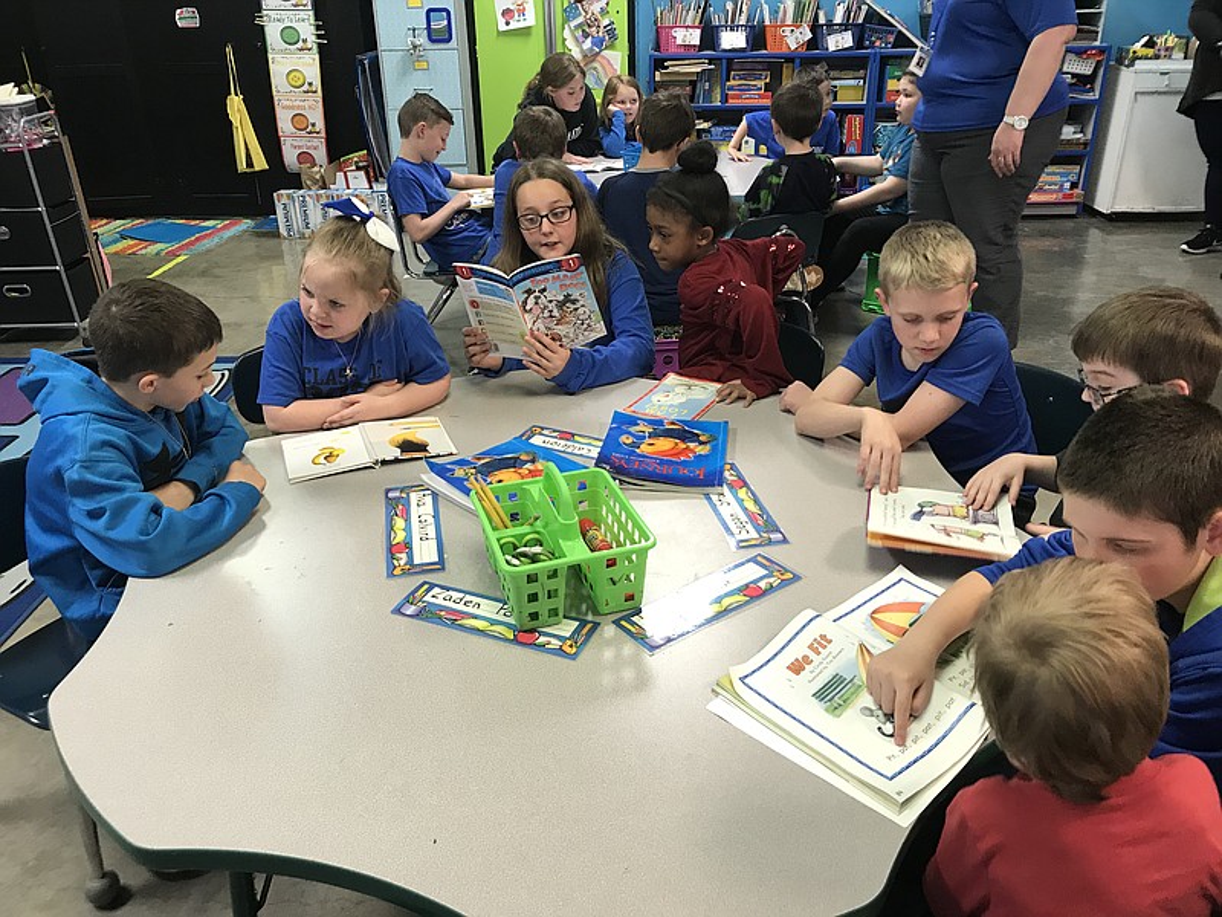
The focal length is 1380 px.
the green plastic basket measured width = 0.24 m
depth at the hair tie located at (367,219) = 2.38 m
